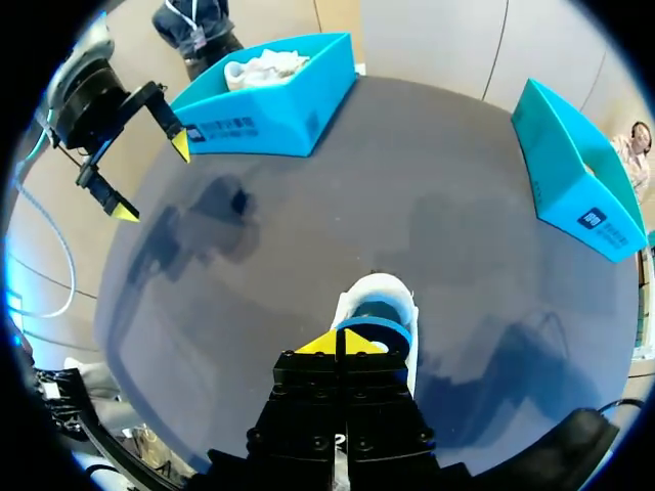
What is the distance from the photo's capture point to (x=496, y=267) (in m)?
0.238

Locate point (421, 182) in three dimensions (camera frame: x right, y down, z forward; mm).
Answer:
(117, -102, 292)

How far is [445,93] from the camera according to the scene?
370mm

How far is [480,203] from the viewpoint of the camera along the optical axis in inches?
10.67

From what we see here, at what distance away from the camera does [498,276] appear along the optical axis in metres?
0.234

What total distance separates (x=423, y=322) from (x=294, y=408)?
0.687 feet

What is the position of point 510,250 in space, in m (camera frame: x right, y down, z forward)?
(0.244, -0.002, 0.242)

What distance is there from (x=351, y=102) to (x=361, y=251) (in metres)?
0.330

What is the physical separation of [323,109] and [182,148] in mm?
249

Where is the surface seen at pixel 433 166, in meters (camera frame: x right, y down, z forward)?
(0.144, -0.135, 0.300)

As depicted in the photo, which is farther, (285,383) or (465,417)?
(465,417)

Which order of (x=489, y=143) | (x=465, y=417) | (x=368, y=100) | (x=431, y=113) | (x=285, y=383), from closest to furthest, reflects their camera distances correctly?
1. (x=285, y=383)
2. (x=465, y=417)
3. (x=489, y=143)
4. (x=431, y=113)
5. (x=368, y=100)

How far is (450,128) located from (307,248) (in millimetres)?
348

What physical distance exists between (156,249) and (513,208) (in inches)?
26.13

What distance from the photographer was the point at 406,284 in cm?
24.9

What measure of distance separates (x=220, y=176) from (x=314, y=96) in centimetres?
22.8

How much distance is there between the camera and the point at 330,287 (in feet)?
0.847

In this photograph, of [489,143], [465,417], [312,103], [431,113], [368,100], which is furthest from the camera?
[368,100]

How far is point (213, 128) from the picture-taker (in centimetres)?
29.7

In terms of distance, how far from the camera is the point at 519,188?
0.271 metres

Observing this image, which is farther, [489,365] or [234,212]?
[234,212]

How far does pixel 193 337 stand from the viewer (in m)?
0.254

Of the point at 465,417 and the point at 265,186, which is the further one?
the point at 265,186
